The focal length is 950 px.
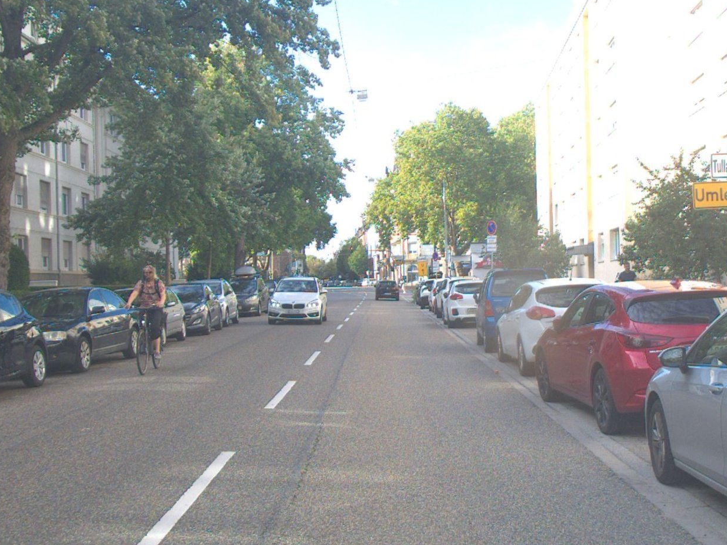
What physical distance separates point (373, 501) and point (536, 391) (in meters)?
6.71

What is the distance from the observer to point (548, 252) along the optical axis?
53.5m

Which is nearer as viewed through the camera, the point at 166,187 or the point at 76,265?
the point at 166,187

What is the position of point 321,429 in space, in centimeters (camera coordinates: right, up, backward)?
(-44, -157, -1004)

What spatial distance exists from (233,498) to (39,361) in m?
8.58

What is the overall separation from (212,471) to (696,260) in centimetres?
2158

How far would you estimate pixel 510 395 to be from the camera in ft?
41.4

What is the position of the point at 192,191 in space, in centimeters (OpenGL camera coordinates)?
(-774, 349, -4393)

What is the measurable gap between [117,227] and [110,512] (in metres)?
38.8

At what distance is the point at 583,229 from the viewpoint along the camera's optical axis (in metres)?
52.2

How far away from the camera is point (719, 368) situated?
6178 millimetres

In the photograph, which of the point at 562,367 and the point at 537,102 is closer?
the point at 562,367

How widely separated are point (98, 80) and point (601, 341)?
21223mm

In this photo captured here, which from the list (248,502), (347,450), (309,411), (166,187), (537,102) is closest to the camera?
(248,502)

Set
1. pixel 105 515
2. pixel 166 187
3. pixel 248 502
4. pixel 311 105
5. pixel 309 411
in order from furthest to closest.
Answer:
pixel 311 105 > pixel 166 187 > pixel 309 411 > pixel 248 502 > pixel 105 515

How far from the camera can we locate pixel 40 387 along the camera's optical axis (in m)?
14.4

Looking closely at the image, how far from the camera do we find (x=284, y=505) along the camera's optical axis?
6698 millimetres

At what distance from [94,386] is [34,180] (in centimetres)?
4036

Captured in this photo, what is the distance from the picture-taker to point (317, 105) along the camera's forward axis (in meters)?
67.6

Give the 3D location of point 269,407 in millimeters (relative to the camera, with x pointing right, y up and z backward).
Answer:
(-1132, -1561, -11626)

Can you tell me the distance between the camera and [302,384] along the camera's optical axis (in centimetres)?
1423

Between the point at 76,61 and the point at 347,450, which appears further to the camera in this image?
the point at 76,61

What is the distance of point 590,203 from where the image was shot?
5086 centimetres
